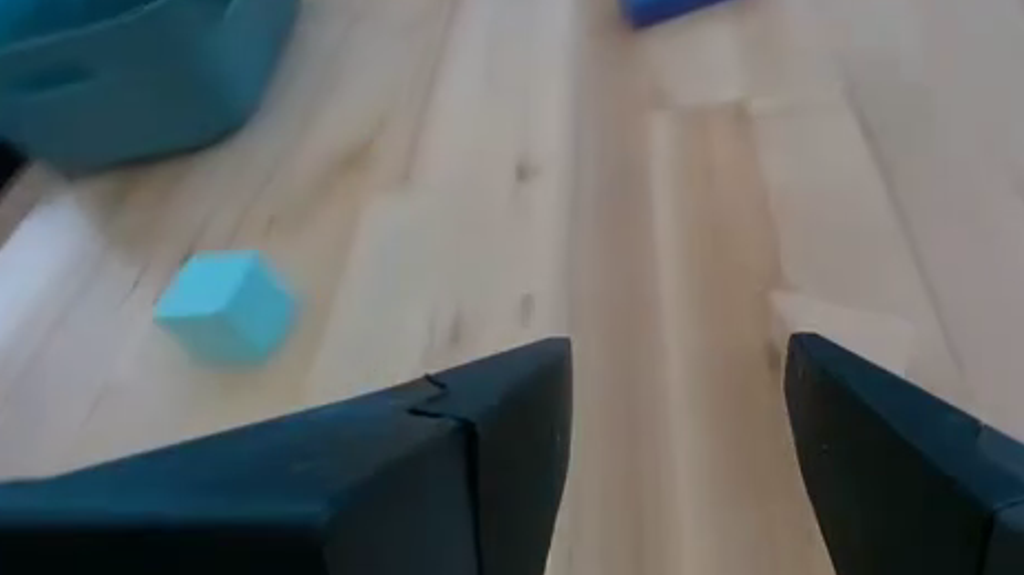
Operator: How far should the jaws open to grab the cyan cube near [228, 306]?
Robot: Looks like 0.045 meters.
